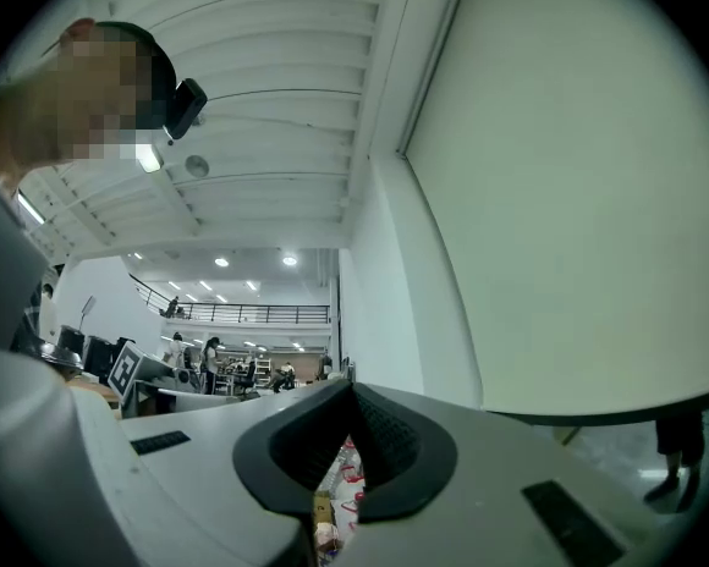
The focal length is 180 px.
(1) What's the depth of the spot at pixel x=416, y=179 in this frame in cm?
Solution: 96.6
(2) Give me the range from the camera to the spot at pixel x=350, y=390. In cm, please.
Solution: 10.0
(3) What's the camera's distance to the spot at pixel x=271, y=131 in cm?
Solution: 110.4
